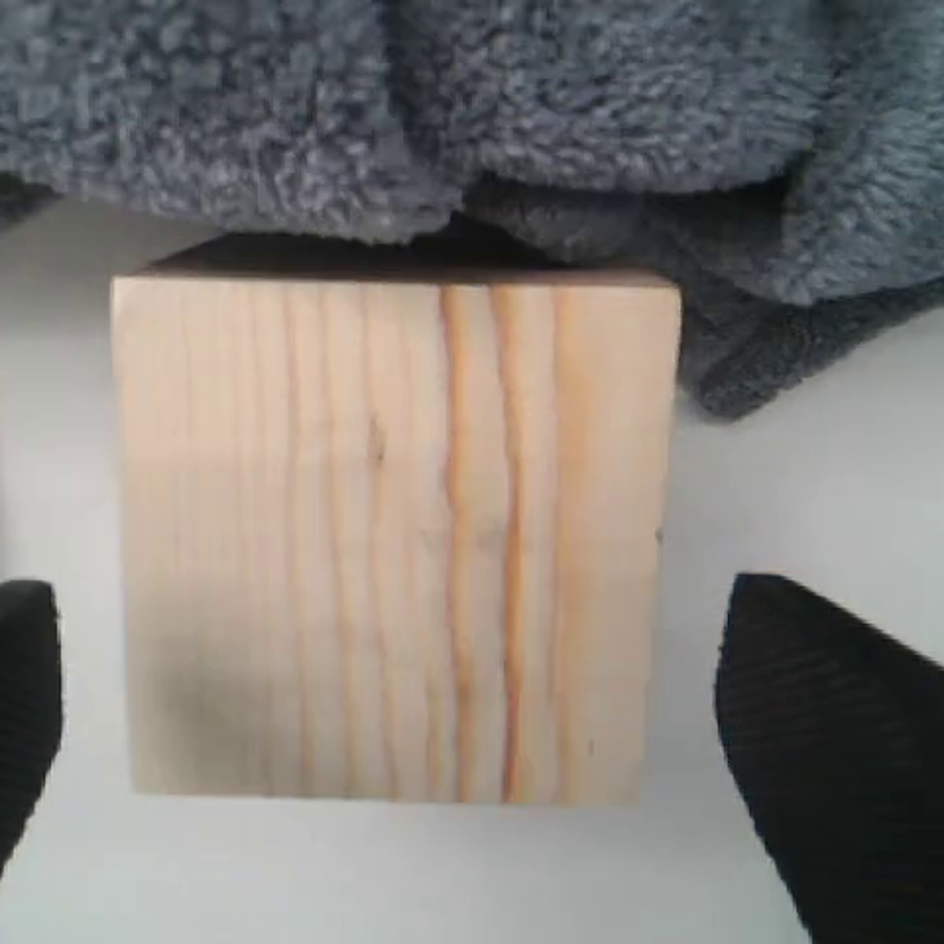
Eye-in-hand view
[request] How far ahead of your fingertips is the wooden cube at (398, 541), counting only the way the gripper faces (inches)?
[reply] 0.9 inches
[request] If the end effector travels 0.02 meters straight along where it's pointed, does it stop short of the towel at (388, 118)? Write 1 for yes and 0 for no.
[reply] 0
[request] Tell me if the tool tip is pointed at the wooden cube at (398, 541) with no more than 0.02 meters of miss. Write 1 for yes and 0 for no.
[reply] 1
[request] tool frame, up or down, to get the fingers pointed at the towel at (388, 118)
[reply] up
